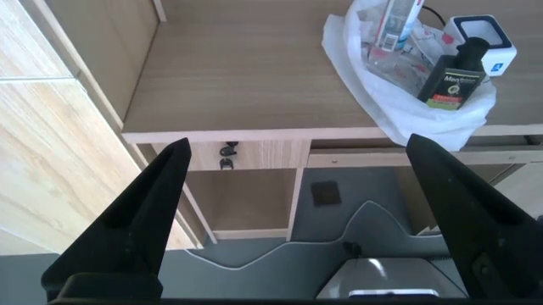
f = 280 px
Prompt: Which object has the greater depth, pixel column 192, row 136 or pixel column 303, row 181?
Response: Pixel column 303, row 181.

